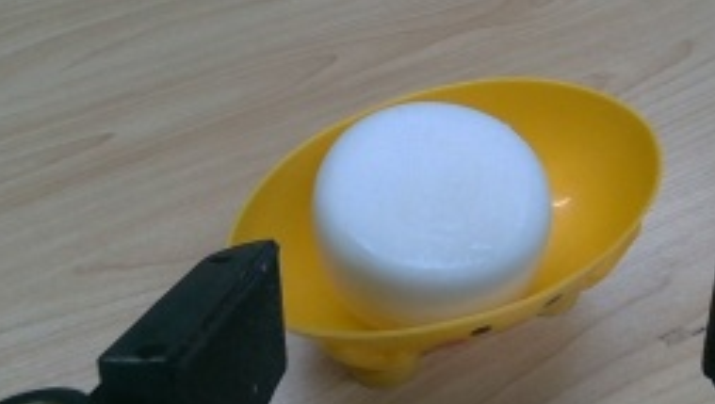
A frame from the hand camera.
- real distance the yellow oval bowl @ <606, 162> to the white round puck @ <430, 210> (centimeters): 6.7
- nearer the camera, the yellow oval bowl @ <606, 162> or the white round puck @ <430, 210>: white round puck
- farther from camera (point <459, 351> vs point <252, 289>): point <459, 351>
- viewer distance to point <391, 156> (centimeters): 16.6
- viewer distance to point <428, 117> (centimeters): 17.4
